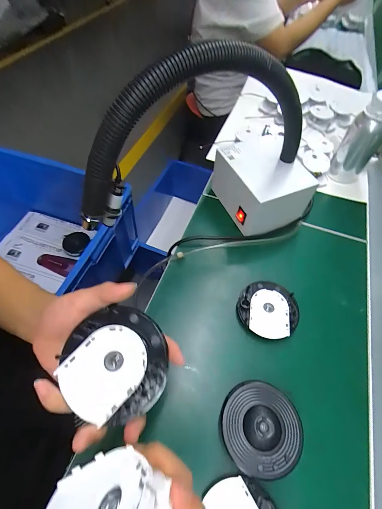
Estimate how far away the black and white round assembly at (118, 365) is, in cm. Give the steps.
Edges: (113, 304), (113, 427)
Actual size ≈ 10.9 cm
Size in pixels = 427 − 304 = 123 px
Focal length ≈ 260 px
Depth = focal length × actual size ÷ size in pixels = 260 × 10.9 ÷ 123 = 23.0 cm
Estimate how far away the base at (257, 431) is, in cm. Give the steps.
Edges: (261, 381), (261, 480)
Actual size ≈ 12.1 cm
Size in pixels = 480 − 381 = 99 px
Depth = focal length × actual size ÷ size in pixels = 260 × 12.1 ÷ 99 = 31.8 cm
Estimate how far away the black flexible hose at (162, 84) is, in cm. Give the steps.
Edges: (85, 173), (301, 104)
Actual size ≈ 30.1 cm
Size in pixels = √((301 − 85)² + (173 − 104)²) = 227 px
Depth = focal length × actual size ÷ size in pixels = 260 × 30.1 ÷ 227 = 34.5 cm
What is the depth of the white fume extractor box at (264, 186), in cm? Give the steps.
Edges: (211, 184), (318, 184)
Actual size ≈ 20.6 cm
Size in pixels = 318 − 211 = 107 px
Depth = focal length × actual size ÷ size in pixels = 260 × 20.6 ÷ 107 = 50.1 cm
